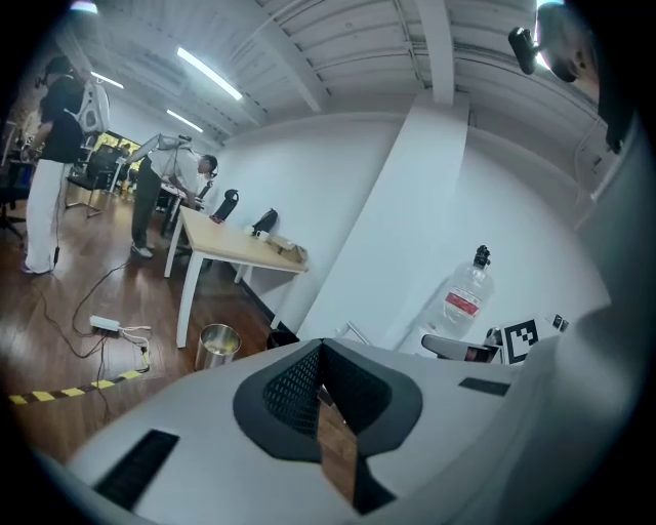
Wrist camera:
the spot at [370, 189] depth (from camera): 130.0 cm.
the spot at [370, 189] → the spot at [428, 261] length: 79.8 cm.
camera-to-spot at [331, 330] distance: 101.2 cm.
